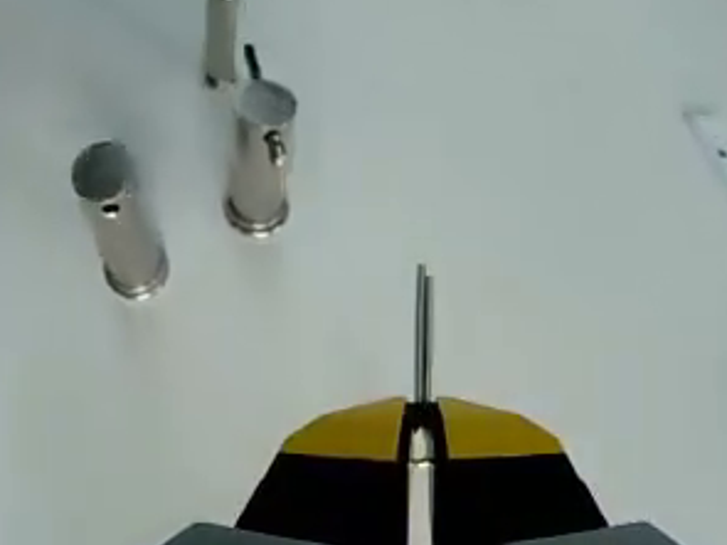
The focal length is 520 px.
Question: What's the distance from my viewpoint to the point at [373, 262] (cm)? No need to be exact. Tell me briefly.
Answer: 21 cm from the camera.

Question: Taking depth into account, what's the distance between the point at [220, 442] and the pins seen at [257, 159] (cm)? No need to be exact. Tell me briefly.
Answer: They're about 10 cm apart.

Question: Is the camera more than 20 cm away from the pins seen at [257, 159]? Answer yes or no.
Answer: No

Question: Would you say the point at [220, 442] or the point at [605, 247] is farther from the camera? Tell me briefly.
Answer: Probably the point at [605, 247].

